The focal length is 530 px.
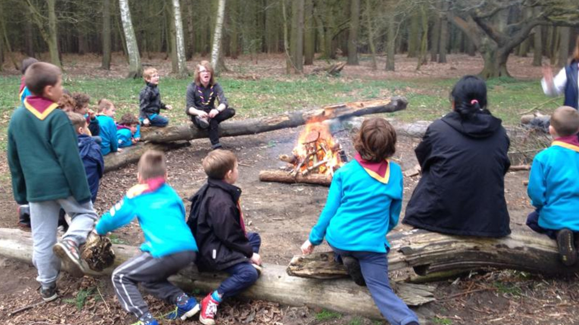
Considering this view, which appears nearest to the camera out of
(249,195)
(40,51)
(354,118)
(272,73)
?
(249,195)

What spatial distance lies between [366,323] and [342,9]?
92.2 feet

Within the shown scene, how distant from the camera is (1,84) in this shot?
1650 centimetres

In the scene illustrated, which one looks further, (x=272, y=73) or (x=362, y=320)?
(x=272, y=73)

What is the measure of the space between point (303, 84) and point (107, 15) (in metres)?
10.5

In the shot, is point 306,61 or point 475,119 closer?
point 475,119

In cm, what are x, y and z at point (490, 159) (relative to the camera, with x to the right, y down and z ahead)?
(141, -2, 376)

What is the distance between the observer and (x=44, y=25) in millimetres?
21483

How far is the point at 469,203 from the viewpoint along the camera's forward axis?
381 centimetres

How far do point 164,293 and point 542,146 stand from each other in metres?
6.85

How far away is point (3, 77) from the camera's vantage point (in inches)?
768

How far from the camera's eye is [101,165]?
5.28 metres

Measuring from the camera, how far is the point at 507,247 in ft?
13.0

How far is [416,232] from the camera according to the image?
12.9 ft

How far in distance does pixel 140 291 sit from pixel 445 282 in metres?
2.34

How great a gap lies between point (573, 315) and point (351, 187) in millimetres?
1808

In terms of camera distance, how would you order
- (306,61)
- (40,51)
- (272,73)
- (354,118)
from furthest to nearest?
(40,51) → (306,61) → (272,73) → (354,118)

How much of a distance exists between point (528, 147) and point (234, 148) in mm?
4768

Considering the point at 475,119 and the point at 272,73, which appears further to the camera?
the point at 272,73

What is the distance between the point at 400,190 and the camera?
3.54 meters

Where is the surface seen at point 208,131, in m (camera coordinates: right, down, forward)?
(-1.36, -0.51, 8.74)

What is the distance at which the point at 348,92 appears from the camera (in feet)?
53.5

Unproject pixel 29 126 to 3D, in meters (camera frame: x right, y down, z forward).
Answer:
(-1.87, -0.26, 3.72)
